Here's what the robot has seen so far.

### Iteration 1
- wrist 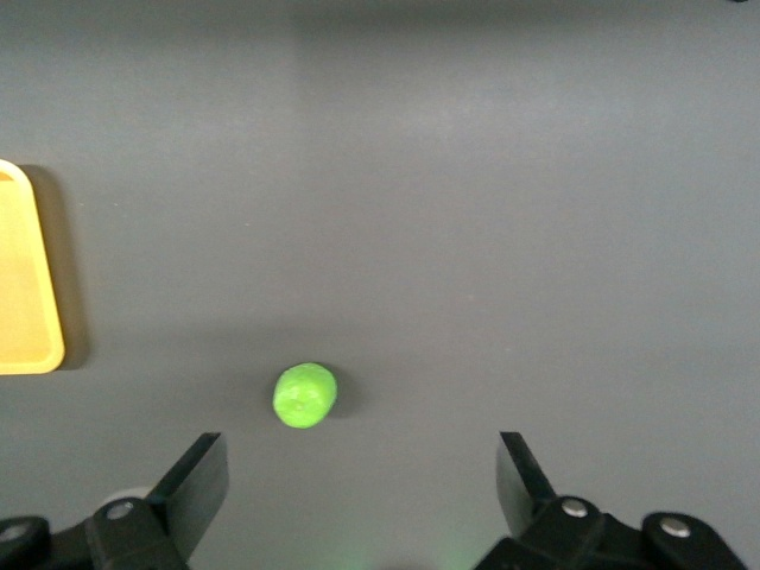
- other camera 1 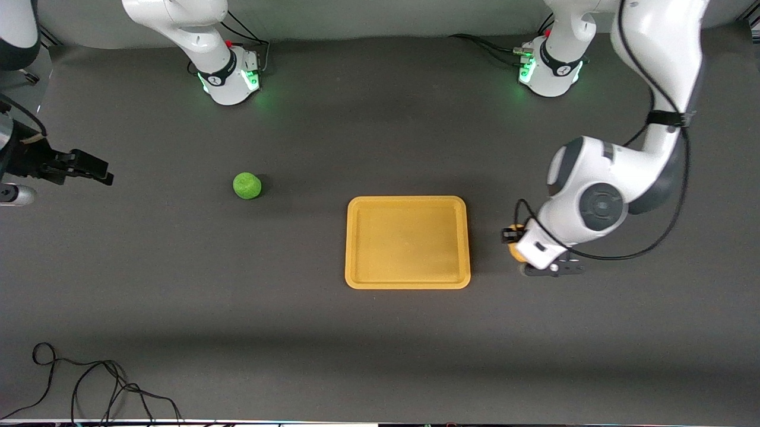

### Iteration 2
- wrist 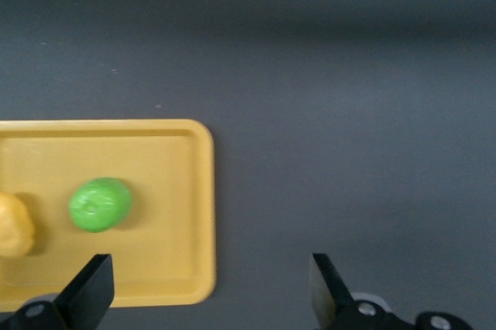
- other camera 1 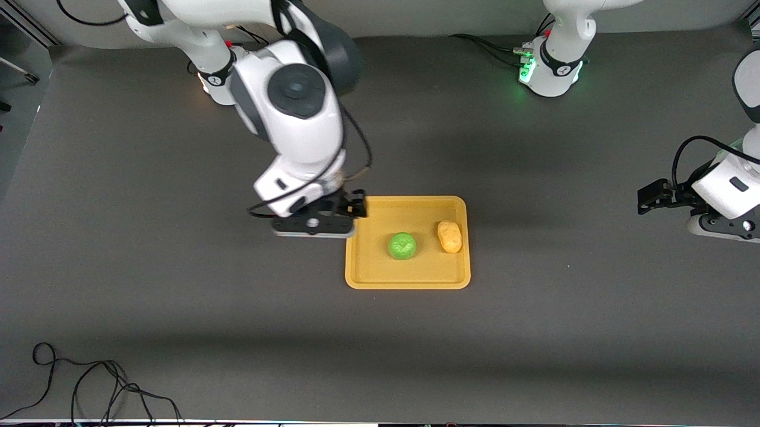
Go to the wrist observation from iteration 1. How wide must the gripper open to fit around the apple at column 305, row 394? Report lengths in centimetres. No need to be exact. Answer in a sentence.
I'd put it at 8 cm.

